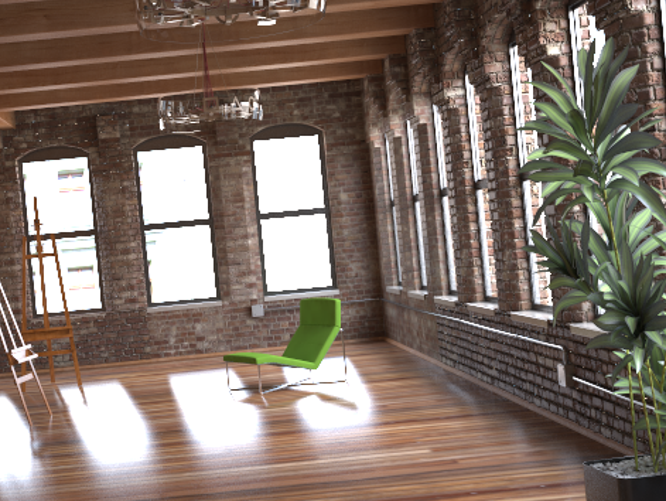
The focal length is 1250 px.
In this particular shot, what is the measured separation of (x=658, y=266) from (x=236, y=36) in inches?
103

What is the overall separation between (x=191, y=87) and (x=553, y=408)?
6.60 m

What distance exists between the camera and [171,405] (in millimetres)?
11173

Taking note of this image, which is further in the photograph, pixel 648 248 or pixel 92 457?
pixel 92 457

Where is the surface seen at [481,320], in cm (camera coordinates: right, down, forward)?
(123, 58, 1062)

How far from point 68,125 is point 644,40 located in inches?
397

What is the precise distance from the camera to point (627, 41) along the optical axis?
6.79m

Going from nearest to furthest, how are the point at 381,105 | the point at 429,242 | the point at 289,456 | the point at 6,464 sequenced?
1. the point at 289,456
2. the point at 6,464
3. the point at 429,242
4. the point at 381,105

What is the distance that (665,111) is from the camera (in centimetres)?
671

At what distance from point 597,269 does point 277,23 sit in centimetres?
174

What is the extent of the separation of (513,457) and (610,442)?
0.59 meters

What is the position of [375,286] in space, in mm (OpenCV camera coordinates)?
(527, 458, 16001)

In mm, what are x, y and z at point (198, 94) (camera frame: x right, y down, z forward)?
(-987, -1148, 9165)

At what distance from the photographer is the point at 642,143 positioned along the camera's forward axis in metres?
5.02

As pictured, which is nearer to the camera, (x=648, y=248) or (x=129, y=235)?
(x=648, y=248)

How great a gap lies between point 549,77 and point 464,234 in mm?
3068

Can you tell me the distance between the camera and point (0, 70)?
10873 millimetres

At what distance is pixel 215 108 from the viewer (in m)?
9.16

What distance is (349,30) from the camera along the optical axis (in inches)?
436

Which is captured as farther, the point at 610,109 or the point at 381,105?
the point at 381,105

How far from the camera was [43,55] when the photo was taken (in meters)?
10.8

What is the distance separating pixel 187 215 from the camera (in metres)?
15.9

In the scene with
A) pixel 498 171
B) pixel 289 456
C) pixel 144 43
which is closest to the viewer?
pixel 289 456
